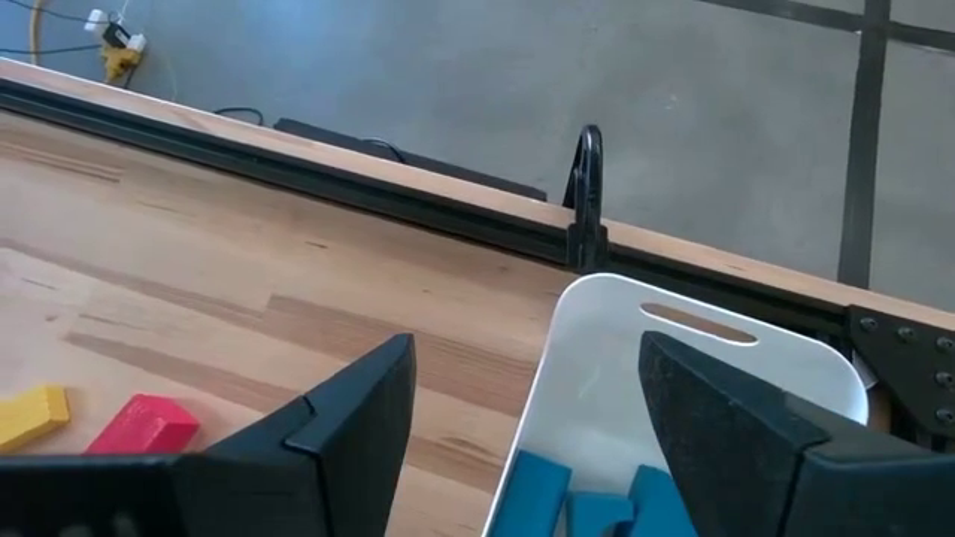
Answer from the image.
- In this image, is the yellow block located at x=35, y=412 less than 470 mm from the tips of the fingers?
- Yep.
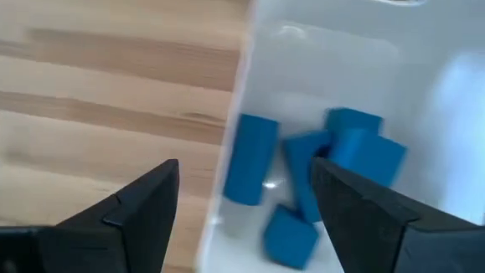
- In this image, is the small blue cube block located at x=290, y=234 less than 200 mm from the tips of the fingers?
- Yep.
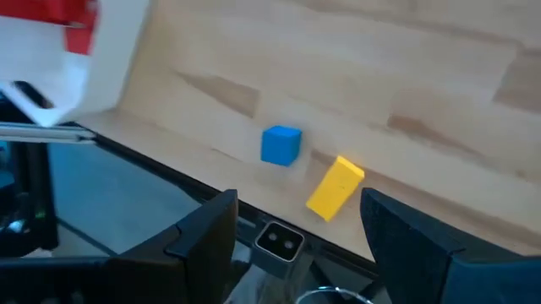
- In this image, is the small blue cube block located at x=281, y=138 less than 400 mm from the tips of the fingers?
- Yep.
